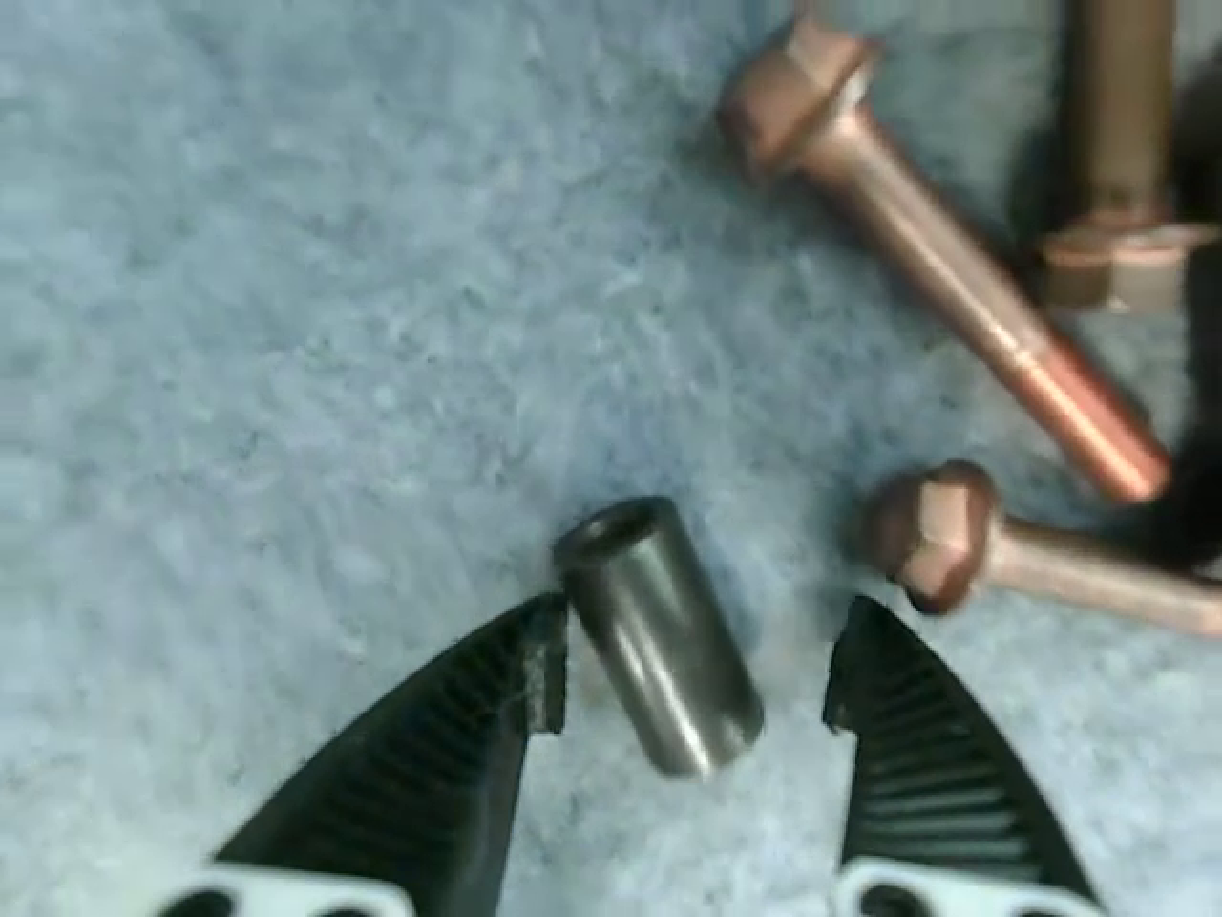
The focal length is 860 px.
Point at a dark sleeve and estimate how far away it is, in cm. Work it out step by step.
Position in the image: (659, 633)
Edges: (603, 511), (719, 769)
Span in pixels = √((719 − 603)² + (769 − 511)²) = 283 px
Actual span ≈ 3.7 cm
Distance from the camera = focal length × actual span / span in pixels = 860 × 3.7 / 283 = 11.2 cm
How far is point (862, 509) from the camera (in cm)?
11.8
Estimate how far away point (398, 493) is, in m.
0.12
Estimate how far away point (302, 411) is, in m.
0.11
